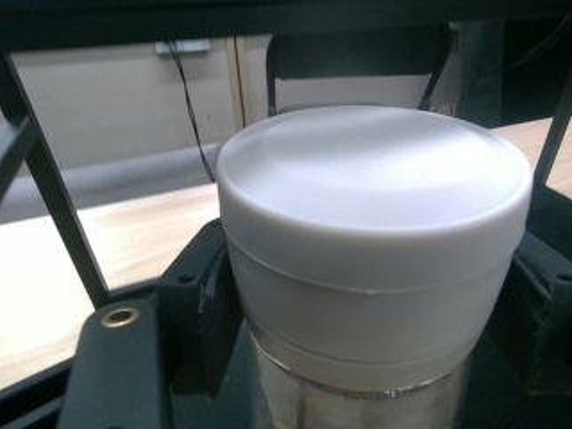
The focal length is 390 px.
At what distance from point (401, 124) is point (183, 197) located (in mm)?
417

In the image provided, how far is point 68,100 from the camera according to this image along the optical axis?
1.402 metres

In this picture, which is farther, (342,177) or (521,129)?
(521,129)

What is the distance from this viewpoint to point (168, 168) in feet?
5.213

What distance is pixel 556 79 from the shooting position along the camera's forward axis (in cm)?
133.4

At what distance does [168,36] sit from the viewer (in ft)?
0.690

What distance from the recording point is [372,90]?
68.68 inches

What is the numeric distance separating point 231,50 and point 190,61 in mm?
159

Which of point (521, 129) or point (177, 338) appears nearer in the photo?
point (177, 338)

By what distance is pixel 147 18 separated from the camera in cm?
20.2

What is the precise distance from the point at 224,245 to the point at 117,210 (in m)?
0.419

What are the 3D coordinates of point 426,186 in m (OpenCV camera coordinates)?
(0.024, -0.005, 0.063)

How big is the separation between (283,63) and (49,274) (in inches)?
29.89

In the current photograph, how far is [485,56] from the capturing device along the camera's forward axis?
1428 mm

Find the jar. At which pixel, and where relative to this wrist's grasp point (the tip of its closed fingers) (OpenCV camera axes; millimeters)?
[374,242], offset (-7, -4, -58)

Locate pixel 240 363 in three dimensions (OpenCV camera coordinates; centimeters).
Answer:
(-2.8, 9.4, 24.7)

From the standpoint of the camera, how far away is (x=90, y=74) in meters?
1.384
